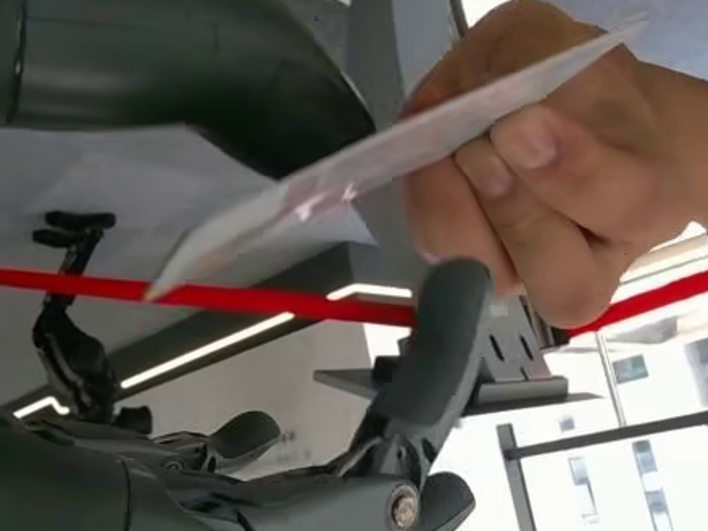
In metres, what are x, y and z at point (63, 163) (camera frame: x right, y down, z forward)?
(-0.960, -0.333, 2.311)

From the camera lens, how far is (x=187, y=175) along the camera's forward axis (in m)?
2.570

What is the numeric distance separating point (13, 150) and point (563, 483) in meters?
3.078

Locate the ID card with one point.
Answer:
(394, 152)

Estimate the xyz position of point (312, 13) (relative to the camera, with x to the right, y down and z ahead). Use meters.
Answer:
(-0.107, -0.635, 1.806)

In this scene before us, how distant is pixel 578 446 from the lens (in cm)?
371.4

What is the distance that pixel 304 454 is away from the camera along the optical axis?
305.2 centimetres

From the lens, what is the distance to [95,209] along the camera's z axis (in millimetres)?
2688

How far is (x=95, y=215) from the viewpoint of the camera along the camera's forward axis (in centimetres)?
272.8

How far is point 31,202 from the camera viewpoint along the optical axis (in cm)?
252.5

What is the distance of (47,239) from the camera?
2797mm

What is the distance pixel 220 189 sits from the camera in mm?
2744
